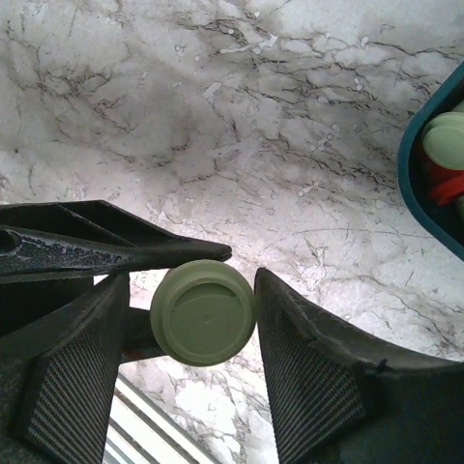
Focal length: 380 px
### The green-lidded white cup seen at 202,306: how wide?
1.4 inches

